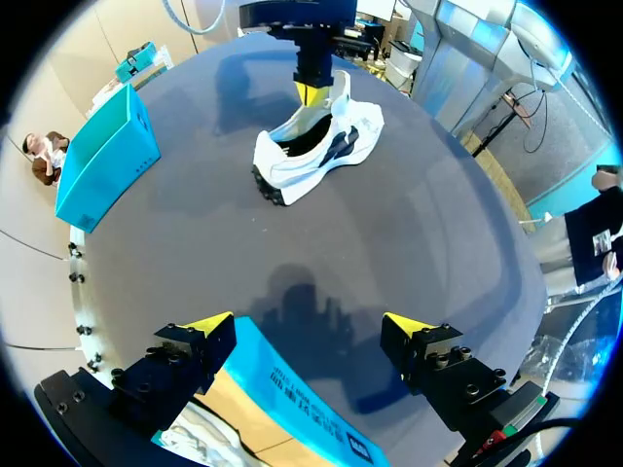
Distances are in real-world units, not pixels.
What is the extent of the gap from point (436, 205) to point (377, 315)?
0.240m

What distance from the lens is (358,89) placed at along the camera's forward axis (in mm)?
442

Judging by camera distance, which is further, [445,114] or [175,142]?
[445,114]

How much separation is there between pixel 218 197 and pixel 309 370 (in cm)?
32.2

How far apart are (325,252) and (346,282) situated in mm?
56

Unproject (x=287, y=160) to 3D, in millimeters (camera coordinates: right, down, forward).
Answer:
(-31, -107, 266)

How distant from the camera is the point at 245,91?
1.408ft

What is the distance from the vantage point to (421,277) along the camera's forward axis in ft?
1.006

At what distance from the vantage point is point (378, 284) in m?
0.302

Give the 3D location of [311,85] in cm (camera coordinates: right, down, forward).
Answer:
(0.2, -17.7, 19.1)

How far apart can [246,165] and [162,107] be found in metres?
0.458

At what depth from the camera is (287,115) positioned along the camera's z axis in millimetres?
400

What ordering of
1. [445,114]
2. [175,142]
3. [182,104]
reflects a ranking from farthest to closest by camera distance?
[445,114] > [182,104] > [175,142]

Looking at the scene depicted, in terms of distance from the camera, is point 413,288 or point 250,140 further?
point 250,140

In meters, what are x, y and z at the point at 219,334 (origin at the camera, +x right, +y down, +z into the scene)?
(-0.044, 0.047, 0.086)

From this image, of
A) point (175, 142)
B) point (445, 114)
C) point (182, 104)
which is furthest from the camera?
point (445, 114)

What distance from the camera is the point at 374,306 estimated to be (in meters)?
0.292

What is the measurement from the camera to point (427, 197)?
351 mm

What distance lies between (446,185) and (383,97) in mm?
292

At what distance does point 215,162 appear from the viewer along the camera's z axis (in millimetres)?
358

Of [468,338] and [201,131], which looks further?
[201,131]

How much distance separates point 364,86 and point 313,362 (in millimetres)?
656

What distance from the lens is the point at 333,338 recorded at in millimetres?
278
